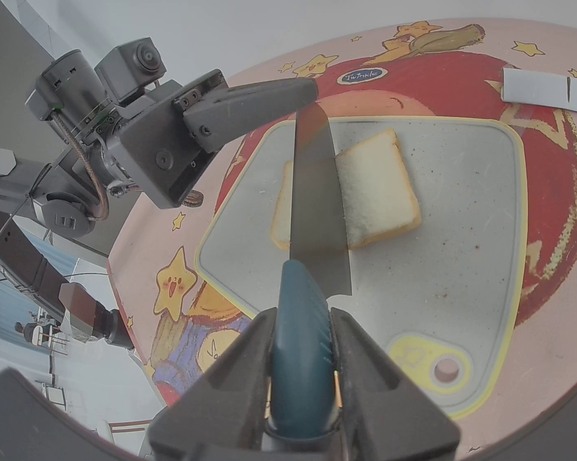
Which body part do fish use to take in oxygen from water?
Fish use their gills to take in oxygen from water.

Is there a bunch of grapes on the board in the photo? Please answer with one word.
No

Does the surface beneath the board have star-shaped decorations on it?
Yes, the surface is decorated with yellow stars.

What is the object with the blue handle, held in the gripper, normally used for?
It is normally used for cutting or slicing food.

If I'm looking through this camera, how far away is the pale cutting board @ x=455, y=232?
Estimated at 10.4 centimeters.

